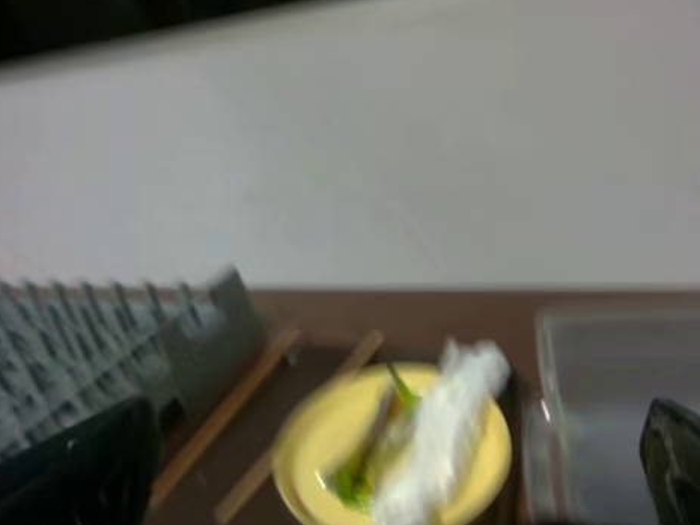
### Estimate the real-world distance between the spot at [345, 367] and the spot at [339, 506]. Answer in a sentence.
I'd say 0.178 metres.

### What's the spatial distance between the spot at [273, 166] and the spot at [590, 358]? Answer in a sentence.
They're about 0.477 metres apart.

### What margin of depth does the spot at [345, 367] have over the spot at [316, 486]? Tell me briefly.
Just about 0.145 metres.

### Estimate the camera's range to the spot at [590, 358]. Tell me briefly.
Estimated at 0.354 metres.

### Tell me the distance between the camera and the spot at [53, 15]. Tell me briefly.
About 0.747 metres from the camera.

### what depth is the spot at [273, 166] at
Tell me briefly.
0.677 metres or so.

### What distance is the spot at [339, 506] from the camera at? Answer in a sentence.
The spot at [339, 506] sits about 0.360 metres away.

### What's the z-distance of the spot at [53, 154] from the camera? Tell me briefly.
0.817 metres, roughly.

